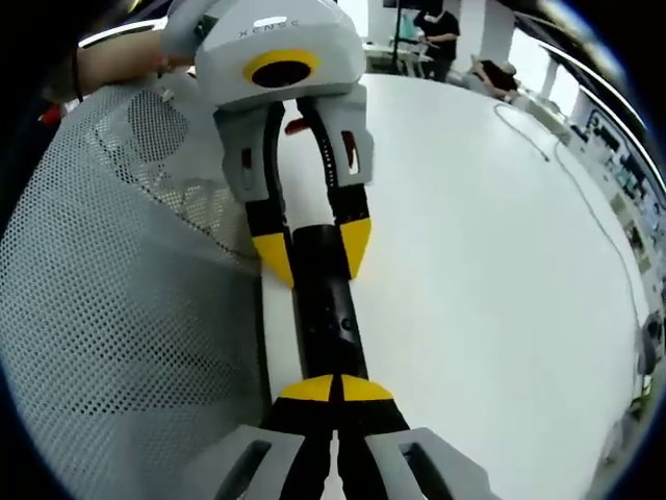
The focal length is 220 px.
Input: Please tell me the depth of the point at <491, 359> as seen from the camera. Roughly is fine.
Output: 13 centimetres
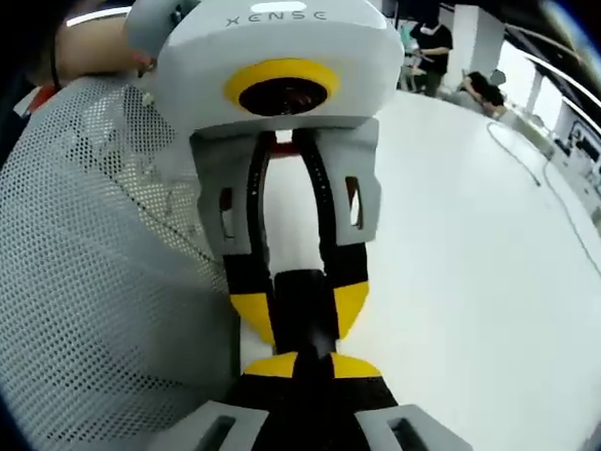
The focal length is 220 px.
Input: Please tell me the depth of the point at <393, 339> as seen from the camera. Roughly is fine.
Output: 13 centimetres
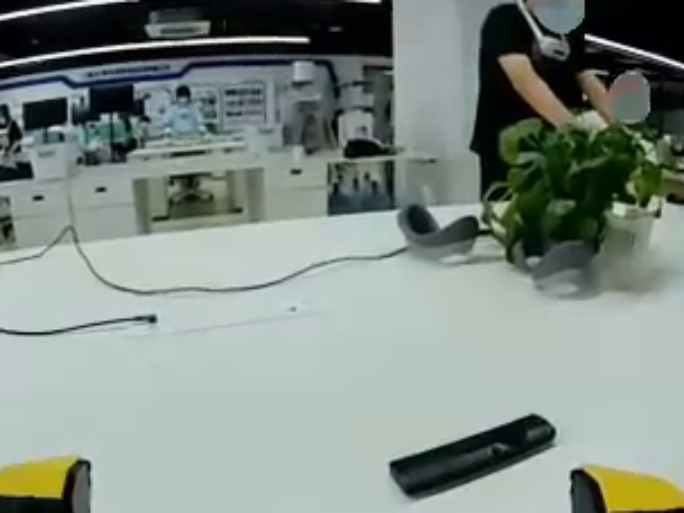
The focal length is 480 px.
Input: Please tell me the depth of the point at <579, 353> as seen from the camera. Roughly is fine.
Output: 52 centimetres
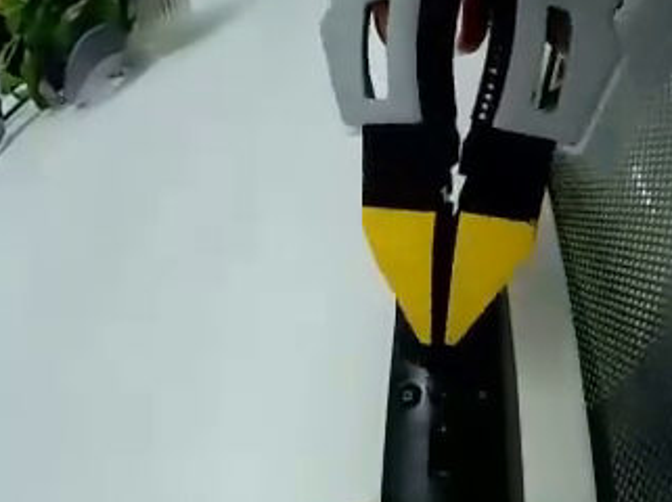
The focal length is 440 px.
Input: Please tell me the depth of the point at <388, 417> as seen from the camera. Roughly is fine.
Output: 13 centimetres
